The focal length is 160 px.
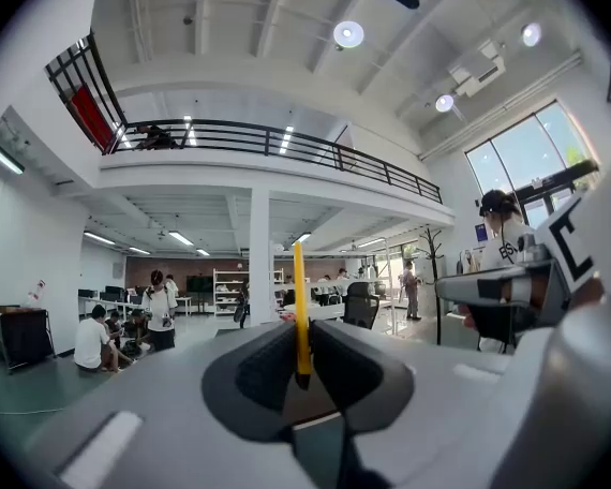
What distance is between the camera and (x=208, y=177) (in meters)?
1.646

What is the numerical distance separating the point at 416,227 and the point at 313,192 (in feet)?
14.695

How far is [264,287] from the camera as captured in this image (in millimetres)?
1628

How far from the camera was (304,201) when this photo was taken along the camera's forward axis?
2214mm

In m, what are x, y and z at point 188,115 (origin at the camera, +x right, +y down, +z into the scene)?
(-3.460, -3.847, 3.411)

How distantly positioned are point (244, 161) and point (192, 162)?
0.626 m

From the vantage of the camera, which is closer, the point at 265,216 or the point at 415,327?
the point at 265,216

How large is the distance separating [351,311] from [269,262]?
3.453ft

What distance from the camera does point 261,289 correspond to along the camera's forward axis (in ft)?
5.295

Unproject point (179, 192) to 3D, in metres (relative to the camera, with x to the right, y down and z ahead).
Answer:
(-1.538, -0.643, 1.643)

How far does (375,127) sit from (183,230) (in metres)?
5.577

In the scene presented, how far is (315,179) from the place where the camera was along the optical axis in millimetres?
2152

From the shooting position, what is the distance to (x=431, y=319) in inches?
131.39

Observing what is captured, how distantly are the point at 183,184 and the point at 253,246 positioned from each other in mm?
1095

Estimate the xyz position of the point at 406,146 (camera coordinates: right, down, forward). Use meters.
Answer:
(2.977, -2.903, 3.905)

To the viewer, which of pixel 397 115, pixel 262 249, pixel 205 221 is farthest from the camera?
pixel 397 115

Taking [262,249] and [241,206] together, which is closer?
[262,249]

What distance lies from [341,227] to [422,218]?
6.601 feet

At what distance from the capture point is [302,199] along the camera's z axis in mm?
2177

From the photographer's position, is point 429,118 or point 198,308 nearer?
point 429,118

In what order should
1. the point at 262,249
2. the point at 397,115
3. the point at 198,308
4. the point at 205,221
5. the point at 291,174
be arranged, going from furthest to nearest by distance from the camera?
the point at 198,308 > the point at 397,115 > the point at 205,221 > the point at 291,174 > the point at 262,249

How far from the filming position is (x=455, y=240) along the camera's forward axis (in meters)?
3.755

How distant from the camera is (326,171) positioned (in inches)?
83.93
